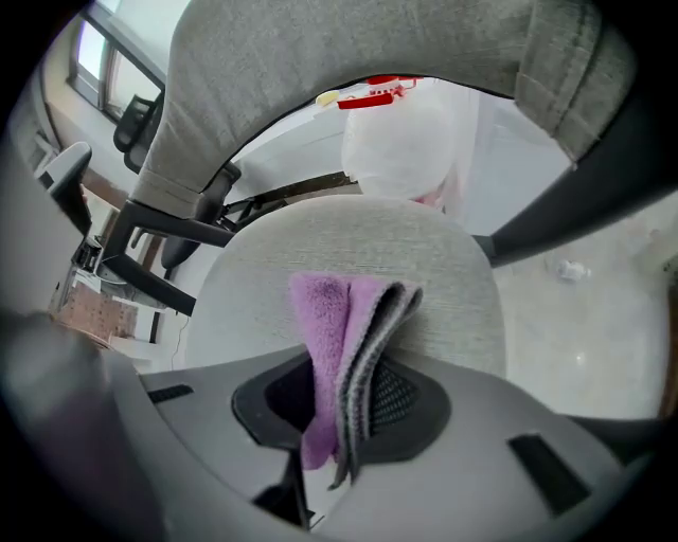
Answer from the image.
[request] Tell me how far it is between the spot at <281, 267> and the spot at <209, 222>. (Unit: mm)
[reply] around 585 millimeters
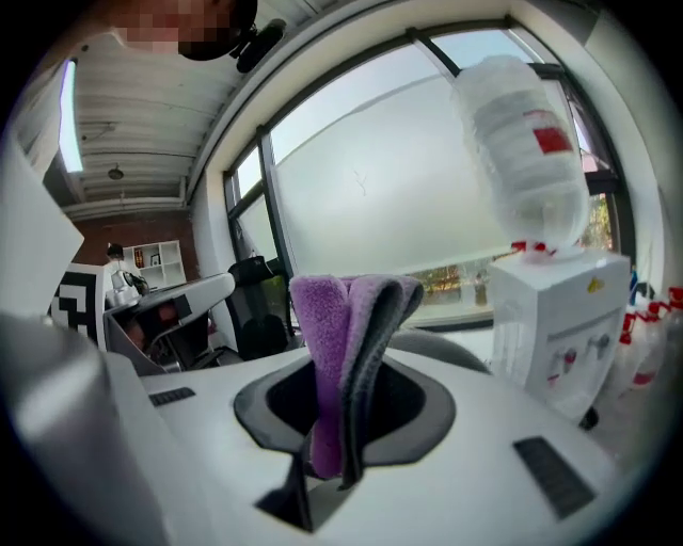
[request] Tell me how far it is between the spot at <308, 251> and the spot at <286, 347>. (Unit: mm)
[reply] around 763 millimeters
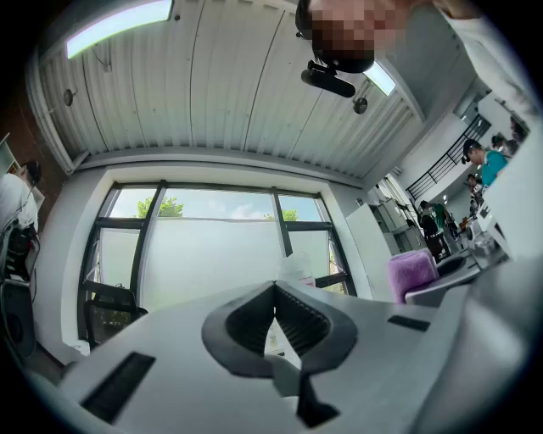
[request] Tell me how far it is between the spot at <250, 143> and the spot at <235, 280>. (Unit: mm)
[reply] around 1757 millimeters
